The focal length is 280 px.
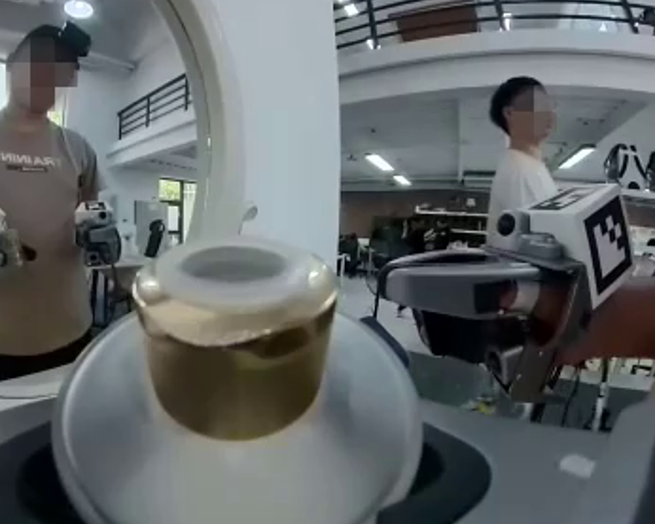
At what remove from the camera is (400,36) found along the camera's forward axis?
8.609 feet

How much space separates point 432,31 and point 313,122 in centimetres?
282.0

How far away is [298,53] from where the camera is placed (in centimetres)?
64.2

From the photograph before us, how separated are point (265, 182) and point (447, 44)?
2.760 metres

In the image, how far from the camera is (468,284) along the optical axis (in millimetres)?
183

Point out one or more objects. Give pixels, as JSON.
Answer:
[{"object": "jar", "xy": [237, 364]}, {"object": "person", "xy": [527, 165]}]

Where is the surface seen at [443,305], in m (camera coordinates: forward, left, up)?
(0.188, -0.075, -0.027)

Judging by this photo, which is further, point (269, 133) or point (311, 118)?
point (311, 118)

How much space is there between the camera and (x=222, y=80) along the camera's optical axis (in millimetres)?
345

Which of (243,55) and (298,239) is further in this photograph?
(298,239)

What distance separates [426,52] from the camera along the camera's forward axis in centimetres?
233.3

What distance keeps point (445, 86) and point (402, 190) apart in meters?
3.080

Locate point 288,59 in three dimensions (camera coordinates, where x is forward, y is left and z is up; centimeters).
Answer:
(59.1, 6.3, 47.6)

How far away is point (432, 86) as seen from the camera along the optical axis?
2444 millimetres

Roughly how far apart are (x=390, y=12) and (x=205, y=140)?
3.537 metres

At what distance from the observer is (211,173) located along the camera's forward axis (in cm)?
37.4

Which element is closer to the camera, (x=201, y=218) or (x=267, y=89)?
(x=201, y=218)

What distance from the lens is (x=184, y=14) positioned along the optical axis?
0.284 meters
